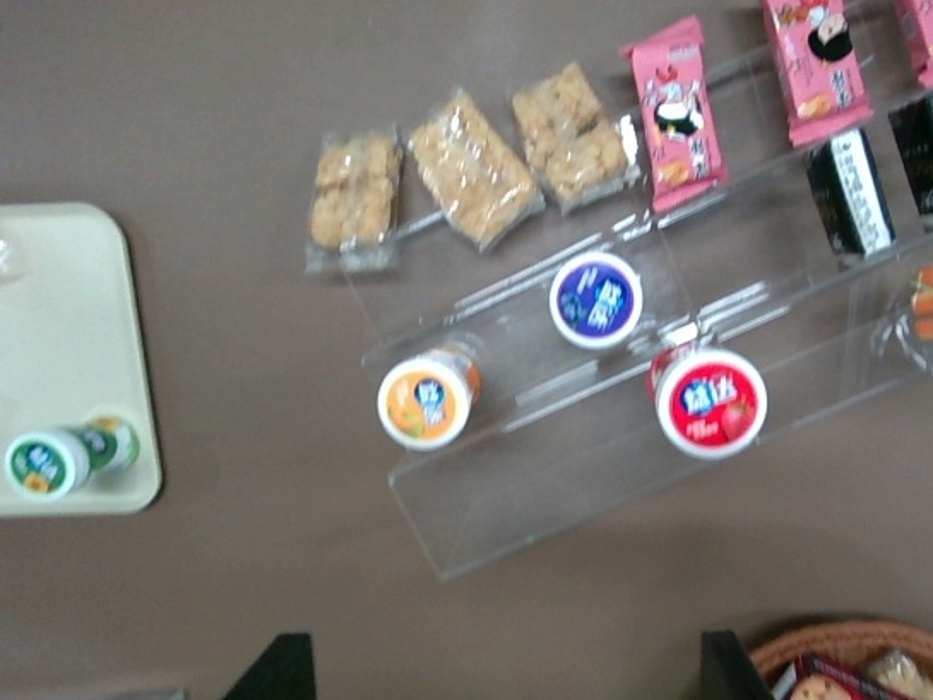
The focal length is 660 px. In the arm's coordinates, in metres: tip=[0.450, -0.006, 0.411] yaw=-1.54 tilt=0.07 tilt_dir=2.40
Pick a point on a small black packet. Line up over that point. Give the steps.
Small black packet: at (843, 172)
Where the gripper would land: (568, 388)
Gap right in the picture ≈ 0.172 m
Gap up in the picture ≈ 0.148 m
Picture right, in the arm's axes = (cos(yaw), sin(yaw)) = (cos(-1.54), sin(-1.54)) = (0.031, -1.000)
Picture up, in the arm's axes = (-sin(yaw), cos(yaw)) = (1.000, 0.031)
Move = gap right * picture right + gap up * picture up = 0.172 * (0.031, -1.000) + 0.148 * (1.000, 0.031) = (0.153, -0.167) m
Goal = tip + move = (0.450, -0.006) + (0.153, -0.167) = (0.603, -0.173) m
Distance to move = sqrt(0.153^2 + (-0.167)^2) = 0.226 m
Lined up to begin with (within 0.02 m)? 0.226 >= 0.02, so no
